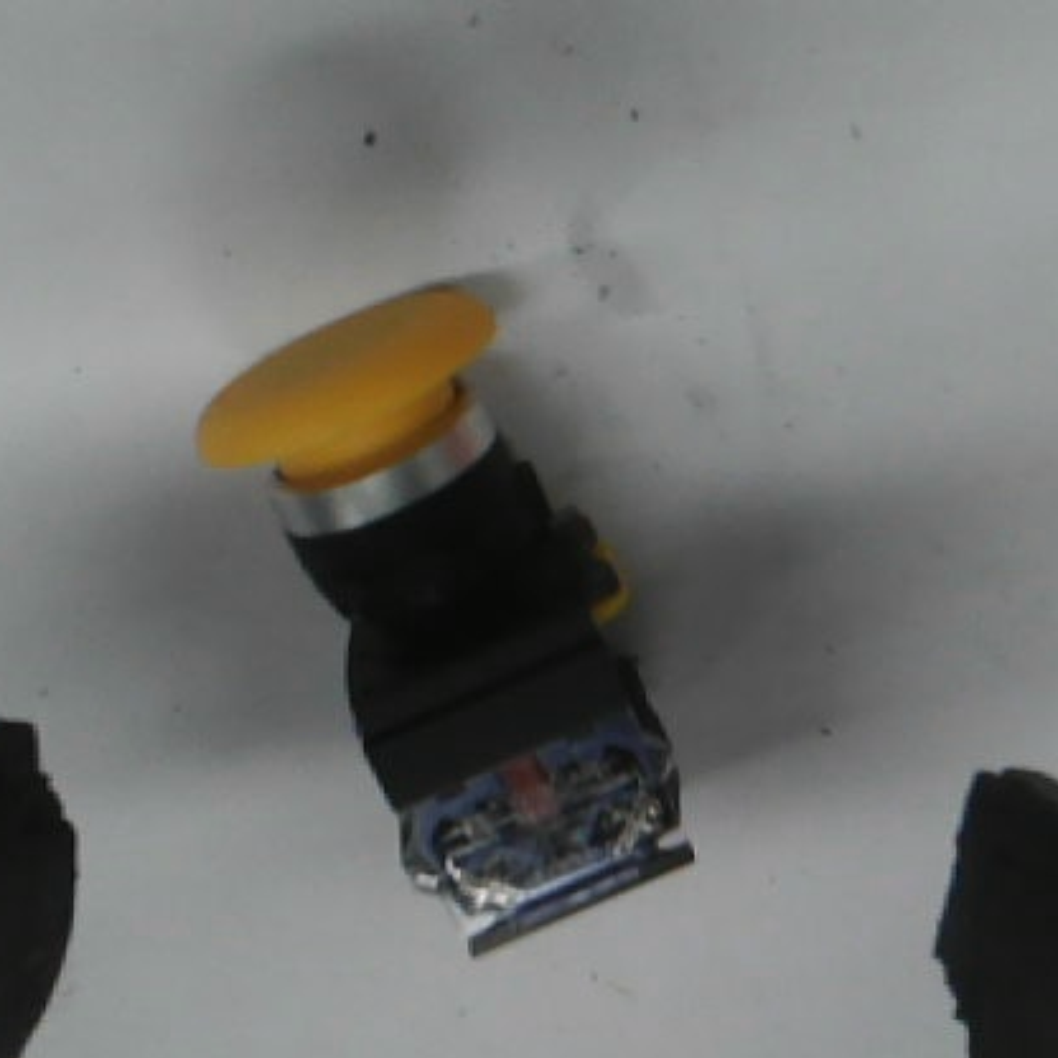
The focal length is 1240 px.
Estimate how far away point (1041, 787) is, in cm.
9.0
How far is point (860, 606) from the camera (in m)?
0.179
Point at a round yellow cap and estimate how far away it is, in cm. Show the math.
Pixel: (347, 400)
Edges: (219, 465), (494, 327)
Size in the image = sqrt((494 - 219)^2 + (465 - 327)^2) = 308 px
Physical size ≈ 3.5 cm
Depth = focal length * physical size / size in the image = 1240 * 3.5 / 308 = 14.1 cm
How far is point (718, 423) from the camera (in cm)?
17.0
